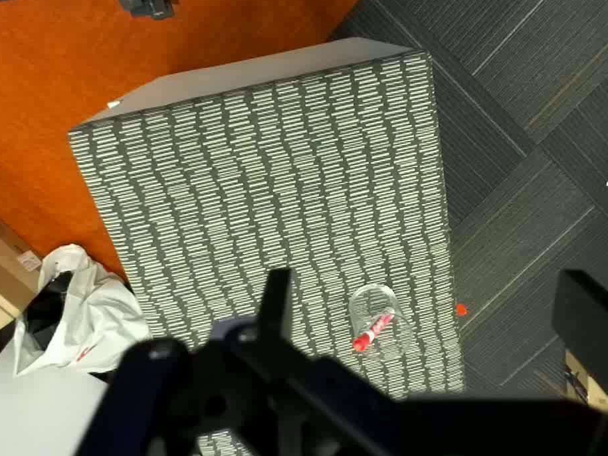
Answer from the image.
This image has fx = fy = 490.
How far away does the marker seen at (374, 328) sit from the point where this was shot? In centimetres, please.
roughly 69.7 cm
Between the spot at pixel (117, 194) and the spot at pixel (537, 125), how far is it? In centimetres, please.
roughly 104.1 cm
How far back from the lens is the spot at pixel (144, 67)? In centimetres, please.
roughly 109.9 cm
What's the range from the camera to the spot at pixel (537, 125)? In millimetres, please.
roughly 1225 mm
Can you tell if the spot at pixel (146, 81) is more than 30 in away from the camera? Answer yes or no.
yes
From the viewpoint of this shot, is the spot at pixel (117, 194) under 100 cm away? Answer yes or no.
yes
